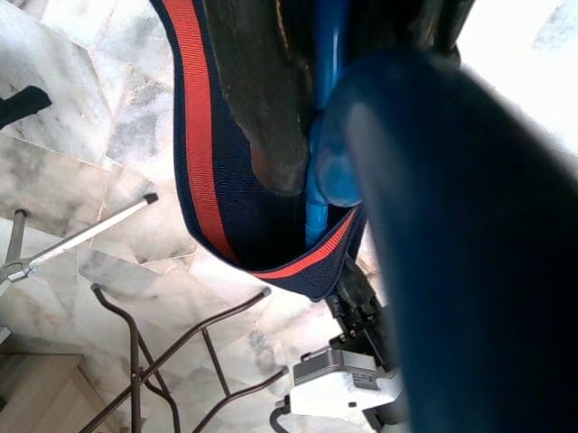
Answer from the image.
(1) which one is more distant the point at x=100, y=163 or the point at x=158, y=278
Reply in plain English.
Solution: the point at x=158, y=278
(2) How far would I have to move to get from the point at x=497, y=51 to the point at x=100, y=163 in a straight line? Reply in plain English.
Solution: I'd say 100.3 cm.
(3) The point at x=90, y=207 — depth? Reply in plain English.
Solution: Estimated at 105.1 cm.
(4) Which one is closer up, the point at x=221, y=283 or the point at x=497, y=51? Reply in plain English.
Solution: Should be the point at x=497, y=51.
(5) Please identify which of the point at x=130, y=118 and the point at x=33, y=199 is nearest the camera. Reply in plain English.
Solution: Pretty sure it's the point at x=130, y=118.
